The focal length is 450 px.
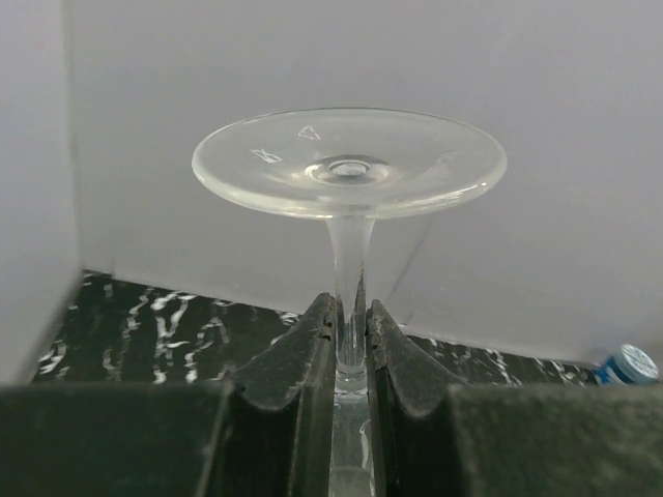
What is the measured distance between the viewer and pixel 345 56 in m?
0.427

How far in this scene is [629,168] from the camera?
51.6 cm

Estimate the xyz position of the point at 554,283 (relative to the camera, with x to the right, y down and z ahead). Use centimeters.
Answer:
(32.6, 5.1, 63.2)

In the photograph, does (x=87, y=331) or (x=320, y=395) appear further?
(x=87, y=331)

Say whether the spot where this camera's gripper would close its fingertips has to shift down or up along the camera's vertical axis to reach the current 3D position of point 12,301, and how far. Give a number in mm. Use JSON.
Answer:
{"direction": "down", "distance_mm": 30}

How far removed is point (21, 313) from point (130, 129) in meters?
0.207

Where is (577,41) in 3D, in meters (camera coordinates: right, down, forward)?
(0.242, -0.203, 0.424)

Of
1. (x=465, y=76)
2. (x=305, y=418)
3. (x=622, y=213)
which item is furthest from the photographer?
(x=622, y=213)

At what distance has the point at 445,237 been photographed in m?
0.572

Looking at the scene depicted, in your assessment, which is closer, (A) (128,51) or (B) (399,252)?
(A) (128,51)

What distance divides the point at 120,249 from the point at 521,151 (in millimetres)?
492

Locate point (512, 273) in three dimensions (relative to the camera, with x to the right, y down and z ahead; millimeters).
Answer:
(256, 36, 618)

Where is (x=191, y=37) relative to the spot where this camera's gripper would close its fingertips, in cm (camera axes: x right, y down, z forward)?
(-13.2, -20.9, 26.1)

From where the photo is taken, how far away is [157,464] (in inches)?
1.20

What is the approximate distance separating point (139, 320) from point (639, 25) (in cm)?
62.2

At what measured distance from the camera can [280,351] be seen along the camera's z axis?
95mm

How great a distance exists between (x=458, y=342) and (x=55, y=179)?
22.20 inches

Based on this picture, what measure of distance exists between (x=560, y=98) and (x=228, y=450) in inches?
20.57

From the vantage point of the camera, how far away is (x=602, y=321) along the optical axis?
691mm

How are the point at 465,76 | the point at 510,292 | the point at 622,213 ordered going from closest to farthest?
the point at 465,76 < the point at 622,213 < the point at 510,292

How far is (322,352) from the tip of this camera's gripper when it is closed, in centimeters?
5.3

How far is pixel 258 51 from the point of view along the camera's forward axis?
0.420 meters

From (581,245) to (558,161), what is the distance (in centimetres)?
15.0

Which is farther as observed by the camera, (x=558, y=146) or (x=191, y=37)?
(x=558, y=146)

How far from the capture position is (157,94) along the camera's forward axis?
442 millimetres

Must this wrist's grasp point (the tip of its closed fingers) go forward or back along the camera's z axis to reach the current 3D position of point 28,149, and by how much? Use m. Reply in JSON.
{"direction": "forward", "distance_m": 0.236}

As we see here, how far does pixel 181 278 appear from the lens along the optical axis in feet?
1.952
